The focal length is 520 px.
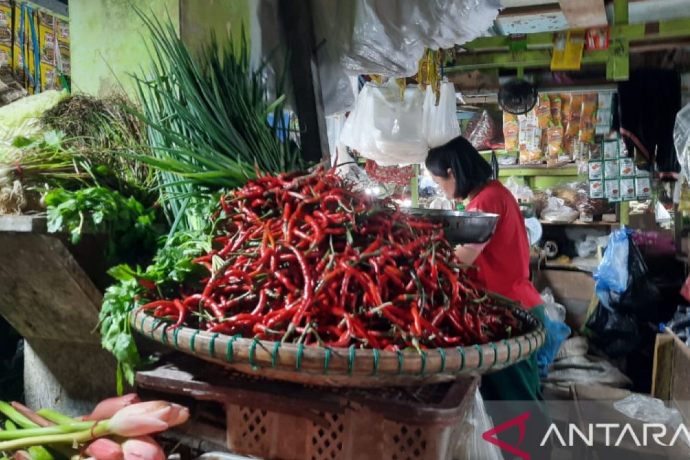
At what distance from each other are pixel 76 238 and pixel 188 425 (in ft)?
1.92

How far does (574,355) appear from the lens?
5.11 metres

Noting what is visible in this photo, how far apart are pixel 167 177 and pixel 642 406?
11.4 feet

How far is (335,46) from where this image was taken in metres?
2.73

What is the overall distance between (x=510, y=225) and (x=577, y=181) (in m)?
5.43

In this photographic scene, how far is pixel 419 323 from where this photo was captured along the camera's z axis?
1126 mm

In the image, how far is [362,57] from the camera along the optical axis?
9.02 ft

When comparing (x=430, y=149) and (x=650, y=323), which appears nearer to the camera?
(x=430, y=149)

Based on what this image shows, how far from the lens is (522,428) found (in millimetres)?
2266

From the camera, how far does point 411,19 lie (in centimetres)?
271

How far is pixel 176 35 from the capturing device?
191cm

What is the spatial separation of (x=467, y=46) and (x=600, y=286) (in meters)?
2.75

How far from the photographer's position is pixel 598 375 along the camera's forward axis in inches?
181

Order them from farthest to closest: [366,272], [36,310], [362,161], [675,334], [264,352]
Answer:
[362,161], [675,334], [36,310], [366,272], [264,352]

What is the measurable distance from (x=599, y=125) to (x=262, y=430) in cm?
597

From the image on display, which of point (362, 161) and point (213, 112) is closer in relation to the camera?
point (213, 112)

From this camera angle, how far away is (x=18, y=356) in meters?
2.52

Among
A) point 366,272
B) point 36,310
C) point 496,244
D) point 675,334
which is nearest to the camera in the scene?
point 366,272

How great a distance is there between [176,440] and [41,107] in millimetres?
1455

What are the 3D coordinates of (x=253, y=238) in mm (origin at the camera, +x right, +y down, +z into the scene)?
(-241, 23, 1371)

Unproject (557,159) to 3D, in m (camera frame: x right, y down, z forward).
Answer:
(2.91, -0.96, 7.14)

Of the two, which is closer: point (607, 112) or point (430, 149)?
point (430, 149)

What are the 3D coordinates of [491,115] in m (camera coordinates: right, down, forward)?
(2.37, -1.86, 8.45)
